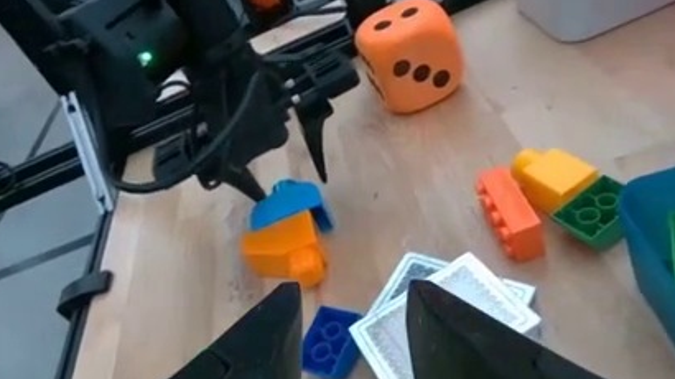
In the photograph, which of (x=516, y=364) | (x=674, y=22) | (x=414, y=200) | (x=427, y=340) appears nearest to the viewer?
(x=516, y=364)

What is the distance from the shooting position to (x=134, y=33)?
0.32 meters

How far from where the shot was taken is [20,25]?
22.10 inches

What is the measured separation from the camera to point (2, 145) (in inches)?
120.96

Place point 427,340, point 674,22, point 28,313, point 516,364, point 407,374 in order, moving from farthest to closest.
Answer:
point 28,313 → point 674,22 → point 407,374 → point 427,340 → point 516,364

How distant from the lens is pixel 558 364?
2.73 inches

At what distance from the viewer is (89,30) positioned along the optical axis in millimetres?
303

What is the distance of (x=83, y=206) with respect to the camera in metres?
2.35

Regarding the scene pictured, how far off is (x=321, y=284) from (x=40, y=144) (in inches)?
118.58

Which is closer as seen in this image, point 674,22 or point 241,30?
point 241,30

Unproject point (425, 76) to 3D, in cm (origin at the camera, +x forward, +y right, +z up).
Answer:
(50.2, 8.0, 10.4)

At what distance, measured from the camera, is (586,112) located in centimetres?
44.5

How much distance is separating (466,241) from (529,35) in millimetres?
269

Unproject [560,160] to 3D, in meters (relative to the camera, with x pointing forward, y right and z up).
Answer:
(0.375, 0.152, 0.019)

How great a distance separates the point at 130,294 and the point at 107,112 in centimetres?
21.6

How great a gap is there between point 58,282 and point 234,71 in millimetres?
1935

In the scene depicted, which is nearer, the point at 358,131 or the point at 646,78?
the point at 646,78

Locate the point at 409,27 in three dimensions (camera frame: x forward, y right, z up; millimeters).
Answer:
(483, 62, 144)

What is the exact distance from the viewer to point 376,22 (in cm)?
51.1

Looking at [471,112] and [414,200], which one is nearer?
[414,200]

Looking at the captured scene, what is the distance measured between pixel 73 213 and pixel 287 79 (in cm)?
223.6

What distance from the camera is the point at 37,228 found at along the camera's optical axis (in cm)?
234.1

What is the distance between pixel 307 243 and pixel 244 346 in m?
0.34
